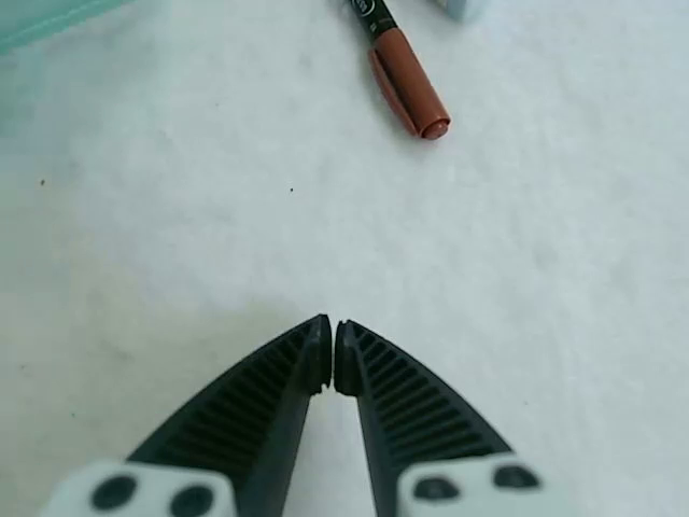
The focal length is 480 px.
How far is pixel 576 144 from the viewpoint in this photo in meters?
0.17

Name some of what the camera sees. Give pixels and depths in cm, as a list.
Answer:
- pen (401, 75): 16.8 cm

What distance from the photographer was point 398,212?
0.16 m

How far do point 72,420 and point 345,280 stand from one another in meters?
0.09

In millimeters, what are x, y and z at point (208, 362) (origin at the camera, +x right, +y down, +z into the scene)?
(-46, 32, 152)

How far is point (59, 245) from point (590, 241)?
176 mm

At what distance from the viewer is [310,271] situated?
0.522 feet

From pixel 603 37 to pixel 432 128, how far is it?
0.08 meters

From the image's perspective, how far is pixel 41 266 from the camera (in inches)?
6.27

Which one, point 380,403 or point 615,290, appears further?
point 615,290

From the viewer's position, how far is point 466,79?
0.579 ft

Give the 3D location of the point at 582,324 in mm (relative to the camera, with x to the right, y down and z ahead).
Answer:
(73, 21, 156)

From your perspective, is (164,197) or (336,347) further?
(164,197)

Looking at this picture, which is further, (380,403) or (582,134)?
(582,134)

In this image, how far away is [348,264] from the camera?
0.525 ft

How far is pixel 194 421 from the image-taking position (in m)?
0.09

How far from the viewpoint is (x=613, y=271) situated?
0.16 meters

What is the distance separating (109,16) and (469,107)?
5.42 inches
